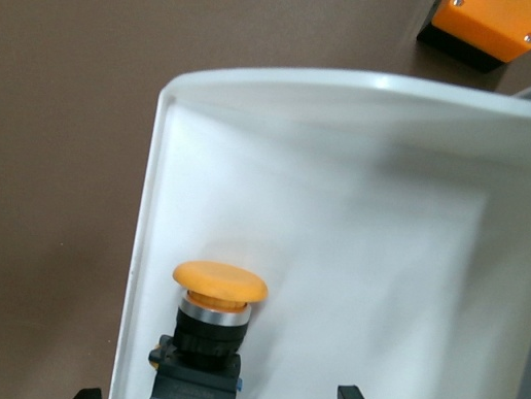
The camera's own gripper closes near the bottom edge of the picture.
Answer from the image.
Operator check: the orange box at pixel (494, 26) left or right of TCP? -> right
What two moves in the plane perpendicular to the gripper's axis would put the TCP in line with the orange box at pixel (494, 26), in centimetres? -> 20.5 to the right / 21.5 up
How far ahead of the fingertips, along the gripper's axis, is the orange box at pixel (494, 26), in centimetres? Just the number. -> 16.7
